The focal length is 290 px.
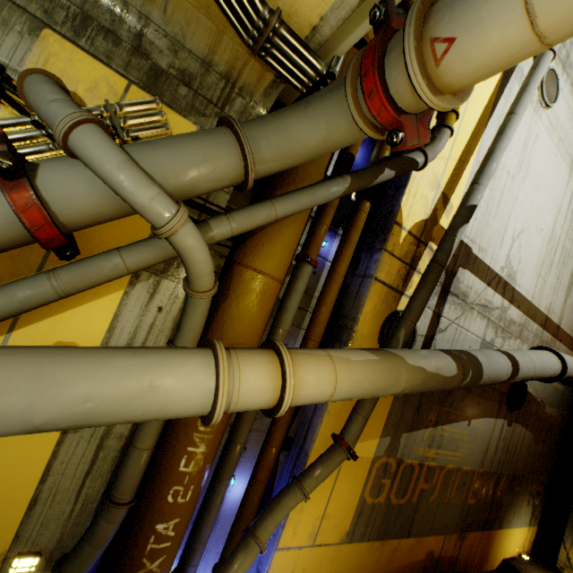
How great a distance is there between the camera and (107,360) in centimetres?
179

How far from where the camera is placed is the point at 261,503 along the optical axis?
4199 mm

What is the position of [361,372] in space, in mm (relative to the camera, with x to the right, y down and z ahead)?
(708, 818, 2713)

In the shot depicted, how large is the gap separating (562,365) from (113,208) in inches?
274

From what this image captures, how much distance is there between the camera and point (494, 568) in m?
7.29

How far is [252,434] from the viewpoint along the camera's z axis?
4.10 m

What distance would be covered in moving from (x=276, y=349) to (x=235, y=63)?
9.15ft

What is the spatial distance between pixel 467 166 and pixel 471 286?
2207 mm

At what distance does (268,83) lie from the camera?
9.64ft

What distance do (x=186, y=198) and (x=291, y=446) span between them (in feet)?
12.6

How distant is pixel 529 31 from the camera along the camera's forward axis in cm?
130

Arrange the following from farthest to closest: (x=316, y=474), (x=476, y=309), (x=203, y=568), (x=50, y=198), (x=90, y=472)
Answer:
(x=476, y=309)
(x=203, y=568)
(x=316, y=474)
(x=90, y=472)
(x=50, y=198)

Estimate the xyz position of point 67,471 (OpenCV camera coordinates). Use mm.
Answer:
(-2053, 1734, 2688)

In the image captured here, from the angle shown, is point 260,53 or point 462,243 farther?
point 462,243

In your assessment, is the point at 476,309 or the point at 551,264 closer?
the point at 476,309

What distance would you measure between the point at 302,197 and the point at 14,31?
2.66 metres

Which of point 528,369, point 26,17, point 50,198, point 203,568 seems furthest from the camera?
point 528,369

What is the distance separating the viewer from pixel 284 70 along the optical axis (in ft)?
8.60

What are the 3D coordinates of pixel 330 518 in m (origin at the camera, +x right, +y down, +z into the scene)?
(0.68, 3.55, 4.38)

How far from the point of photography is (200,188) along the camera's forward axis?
2418mm

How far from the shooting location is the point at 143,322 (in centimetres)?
288

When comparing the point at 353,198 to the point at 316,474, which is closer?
the point at 316,474

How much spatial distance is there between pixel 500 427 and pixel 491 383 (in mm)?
3963
